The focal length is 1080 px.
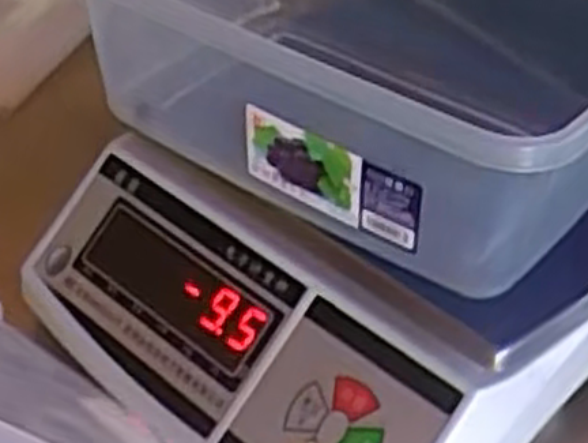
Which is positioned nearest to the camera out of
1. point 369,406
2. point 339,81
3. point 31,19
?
point 339,81

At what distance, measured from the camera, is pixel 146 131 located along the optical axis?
57.5 centimetres

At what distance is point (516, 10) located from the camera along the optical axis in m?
0.67

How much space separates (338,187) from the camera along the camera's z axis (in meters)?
0.48

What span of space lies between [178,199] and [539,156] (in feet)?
0.71

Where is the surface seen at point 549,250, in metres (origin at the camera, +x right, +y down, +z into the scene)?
(0.118, 0.013, 0.495)

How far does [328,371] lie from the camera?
497mm

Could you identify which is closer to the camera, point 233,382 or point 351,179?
point 351,179

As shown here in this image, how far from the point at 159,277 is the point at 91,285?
41 millimetres

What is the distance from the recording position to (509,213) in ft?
1.66

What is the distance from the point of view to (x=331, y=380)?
49.5 centimetres

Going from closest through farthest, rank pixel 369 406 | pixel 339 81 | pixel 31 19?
pixel 339 81 < pixel 369 406 < pixel 31 19

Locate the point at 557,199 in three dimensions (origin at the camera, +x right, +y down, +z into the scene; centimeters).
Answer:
(12.3, -1.0, 50.3)

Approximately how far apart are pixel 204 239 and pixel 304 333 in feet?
0.25

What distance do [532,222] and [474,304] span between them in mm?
50

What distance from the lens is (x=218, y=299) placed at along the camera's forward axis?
1.764ft

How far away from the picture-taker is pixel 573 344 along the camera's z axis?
0.50 m

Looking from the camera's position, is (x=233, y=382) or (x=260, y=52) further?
(x=233, y=382)

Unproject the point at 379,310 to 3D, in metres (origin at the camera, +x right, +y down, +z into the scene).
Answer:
(0.040, 0.041, 0.501)

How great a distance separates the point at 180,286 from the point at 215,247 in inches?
1.10

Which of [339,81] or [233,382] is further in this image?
[233,382]

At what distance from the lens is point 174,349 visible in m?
0.54
